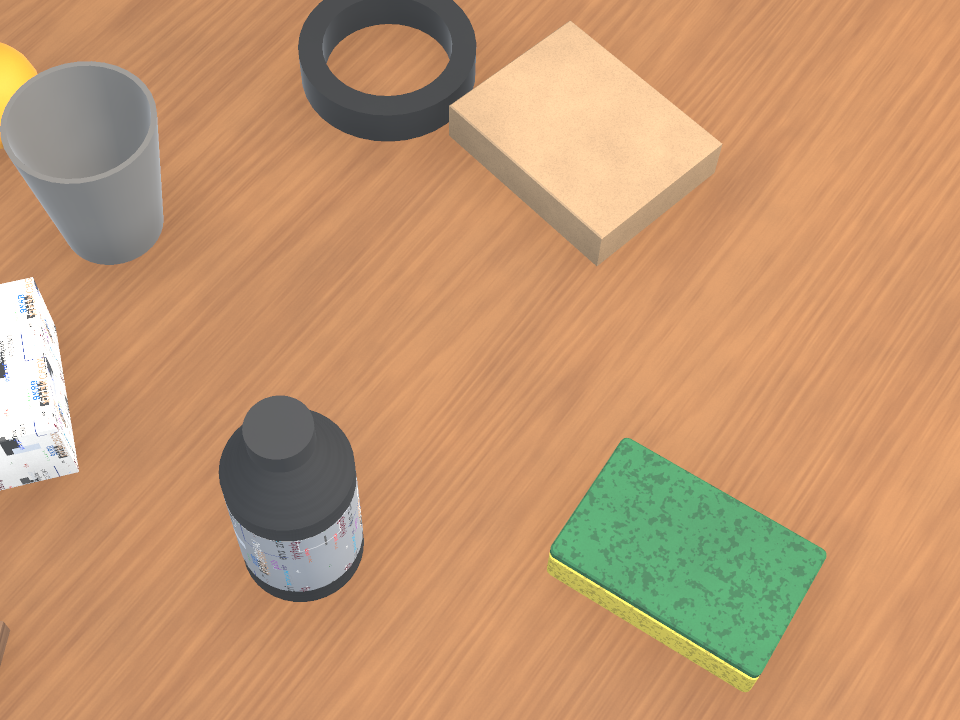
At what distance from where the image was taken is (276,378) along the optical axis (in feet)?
2.509

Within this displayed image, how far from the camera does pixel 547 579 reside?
28.10 inches

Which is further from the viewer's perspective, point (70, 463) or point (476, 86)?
point (476, 86)

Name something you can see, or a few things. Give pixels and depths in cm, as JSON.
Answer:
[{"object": "bottle", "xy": [293, 500], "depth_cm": 61.9}, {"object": "sponge", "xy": [685, 563], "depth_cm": 68.8}]

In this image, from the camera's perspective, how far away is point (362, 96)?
82.8 cm

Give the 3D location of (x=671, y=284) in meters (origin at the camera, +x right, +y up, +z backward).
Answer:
(0.106, 0.042, -0.800)

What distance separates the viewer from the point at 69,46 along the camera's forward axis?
0.872 metres

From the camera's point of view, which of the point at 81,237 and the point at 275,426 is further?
the point at 81,237

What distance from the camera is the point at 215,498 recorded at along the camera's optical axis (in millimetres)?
730

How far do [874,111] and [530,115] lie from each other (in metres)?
0.212

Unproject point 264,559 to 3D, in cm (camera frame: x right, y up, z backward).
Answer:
(-9.9, -9.1, -66.2)

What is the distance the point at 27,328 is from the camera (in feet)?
2.351

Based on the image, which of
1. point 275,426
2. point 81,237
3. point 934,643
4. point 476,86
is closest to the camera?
point 275,426

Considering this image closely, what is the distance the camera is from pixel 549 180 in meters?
0.797

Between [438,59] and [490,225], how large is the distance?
125 mm

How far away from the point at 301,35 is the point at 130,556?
325 millimetres

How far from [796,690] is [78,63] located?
47.8 cm

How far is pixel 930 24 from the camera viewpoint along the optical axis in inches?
35.34
